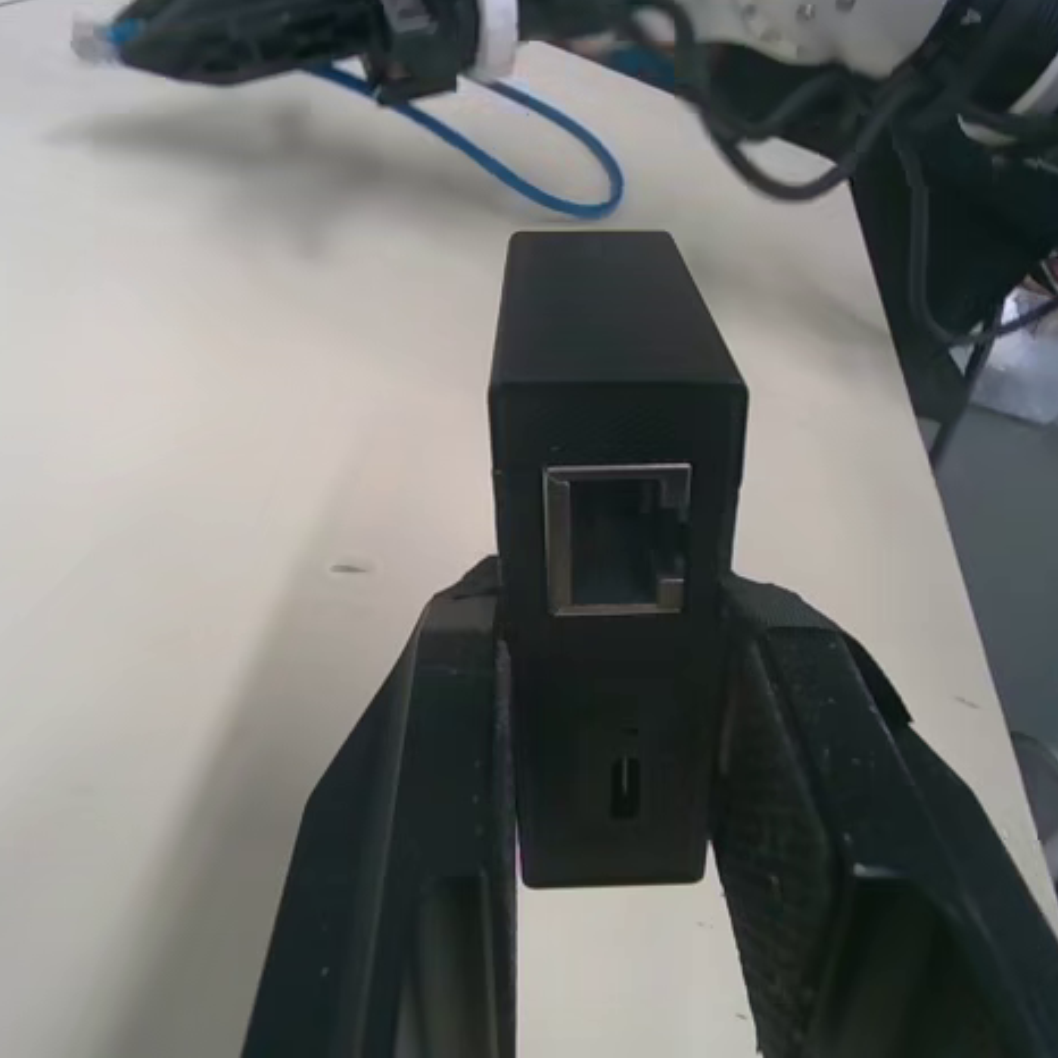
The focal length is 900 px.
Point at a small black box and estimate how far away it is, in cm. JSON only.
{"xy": [616, 393], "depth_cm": 7.5}
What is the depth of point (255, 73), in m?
0.27
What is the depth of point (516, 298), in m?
0.09
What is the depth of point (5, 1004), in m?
0.12
